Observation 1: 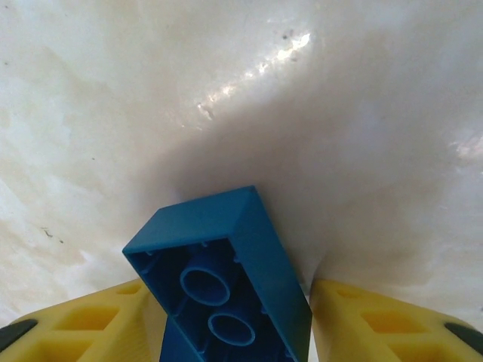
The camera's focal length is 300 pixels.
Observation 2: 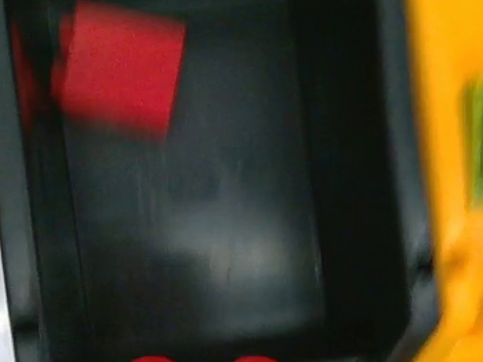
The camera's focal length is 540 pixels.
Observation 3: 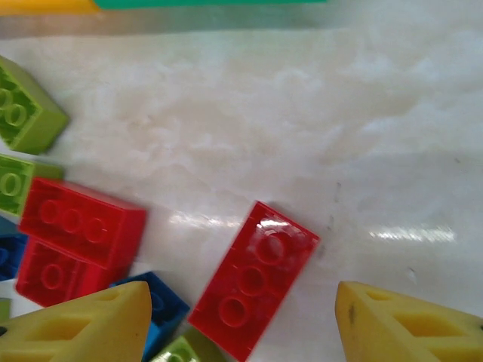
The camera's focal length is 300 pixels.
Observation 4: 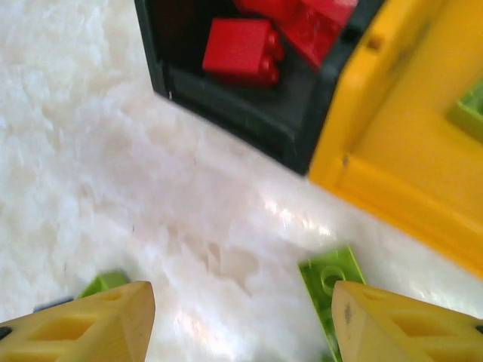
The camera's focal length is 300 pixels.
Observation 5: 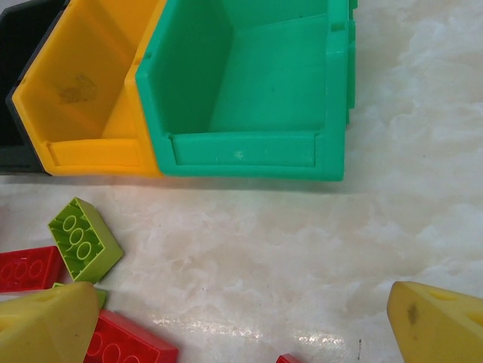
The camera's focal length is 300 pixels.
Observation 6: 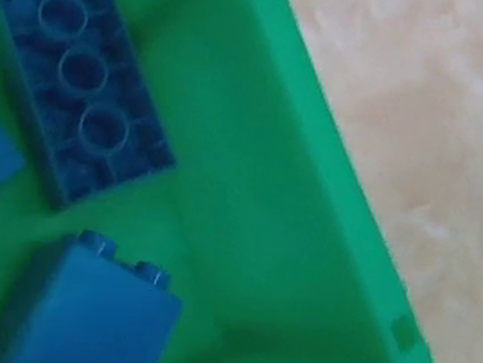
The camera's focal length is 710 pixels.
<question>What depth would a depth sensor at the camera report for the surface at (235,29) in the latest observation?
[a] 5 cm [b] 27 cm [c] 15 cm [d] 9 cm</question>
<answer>[c] 15 cm</answer>
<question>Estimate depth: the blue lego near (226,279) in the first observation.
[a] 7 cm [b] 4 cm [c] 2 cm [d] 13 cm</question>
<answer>[a] 7 cm</answer>
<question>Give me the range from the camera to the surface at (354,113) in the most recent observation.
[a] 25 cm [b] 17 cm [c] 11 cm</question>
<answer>[a] 25 cm</answer>
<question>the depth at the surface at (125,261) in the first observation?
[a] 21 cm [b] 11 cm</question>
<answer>[b] 11 cm</answer>
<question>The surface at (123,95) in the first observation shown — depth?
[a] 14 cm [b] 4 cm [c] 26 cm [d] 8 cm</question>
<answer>[d] 8 cm</answer>
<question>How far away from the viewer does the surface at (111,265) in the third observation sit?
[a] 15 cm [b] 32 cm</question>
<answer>[a] 15 cm</answer>
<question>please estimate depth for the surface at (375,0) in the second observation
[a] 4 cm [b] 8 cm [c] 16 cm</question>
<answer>[c] 16 cm</answer>
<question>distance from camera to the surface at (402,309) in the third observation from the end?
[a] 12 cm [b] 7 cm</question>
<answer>[b] 7 cm</answer>
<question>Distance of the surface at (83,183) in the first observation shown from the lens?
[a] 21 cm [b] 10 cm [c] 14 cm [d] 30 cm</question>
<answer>[b] 10 cm</answer>
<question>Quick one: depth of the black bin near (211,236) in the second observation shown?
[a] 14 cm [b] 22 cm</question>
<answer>[b] 22 cm</answer>
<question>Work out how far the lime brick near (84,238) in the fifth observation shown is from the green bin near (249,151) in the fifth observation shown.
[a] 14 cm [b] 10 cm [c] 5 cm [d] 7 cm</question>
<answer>[a] 14 cm</answer>
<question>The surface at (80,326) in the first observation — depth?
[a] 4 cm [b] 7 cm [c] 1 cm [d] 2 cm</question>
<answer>[b] 7 cm</answer>
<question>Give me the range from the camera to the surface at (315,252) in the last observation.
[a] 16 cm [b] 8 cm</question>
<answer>[a] 16 cm</answer>
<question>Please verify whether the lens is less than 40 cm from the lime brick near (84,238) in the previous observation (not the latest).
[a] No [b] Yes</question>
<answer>[b] Yes</answer>
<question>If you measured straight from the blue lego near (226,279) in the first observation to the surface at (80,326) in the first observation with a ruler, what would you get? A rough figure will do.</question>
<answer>4 cm</answer>
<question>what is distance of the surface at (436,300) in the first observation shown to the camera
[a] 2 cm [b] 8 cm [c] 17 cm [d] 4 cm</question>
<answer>[b] 8 cm</answer>
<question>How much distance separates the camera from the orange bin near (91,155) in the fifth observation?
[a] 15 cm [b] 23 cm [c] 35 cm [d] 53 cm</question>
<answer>[b] 23 cm</answer>
